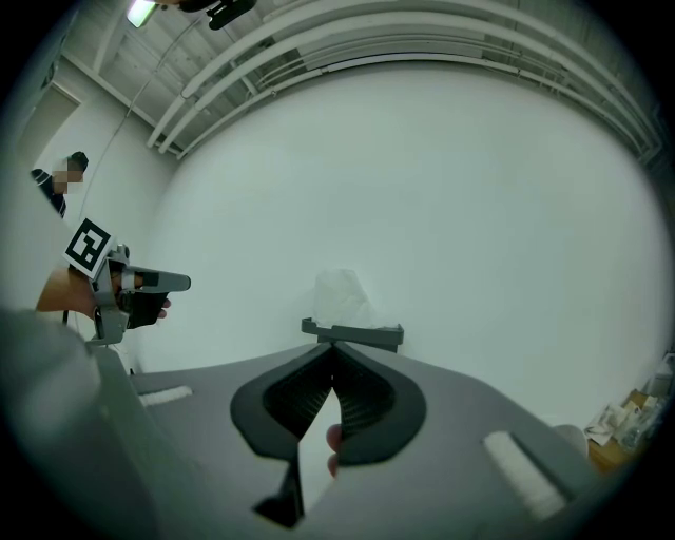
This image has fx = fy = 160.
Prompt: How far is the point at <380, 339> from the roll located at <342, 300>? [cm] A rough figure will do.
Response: 10 centimeters.

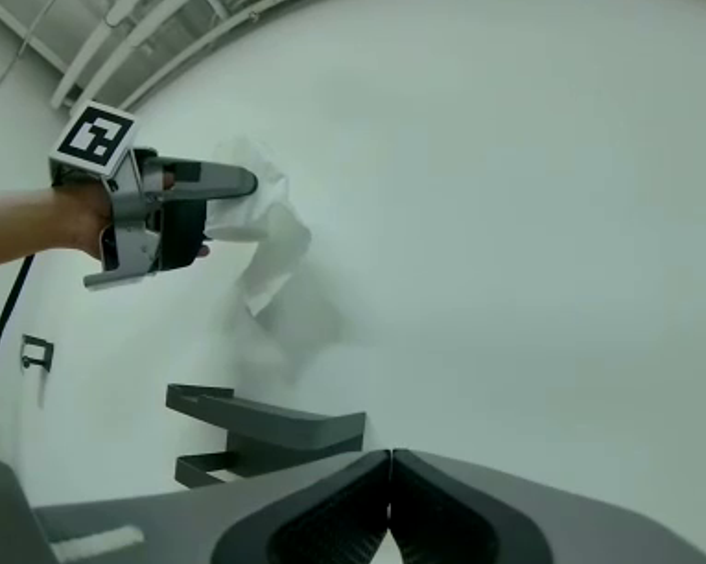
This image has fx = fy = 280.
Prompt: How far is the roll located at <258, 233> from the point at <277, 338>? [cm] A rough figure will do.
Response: 12 centimeters.

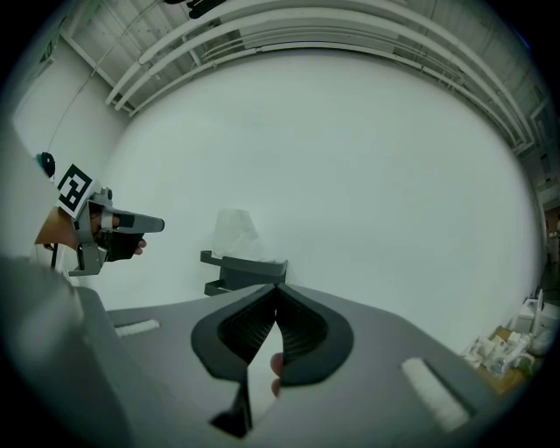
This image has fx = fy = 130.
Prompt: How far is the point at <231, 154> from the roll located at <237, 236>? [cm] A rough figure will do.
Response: 28 centimeters.

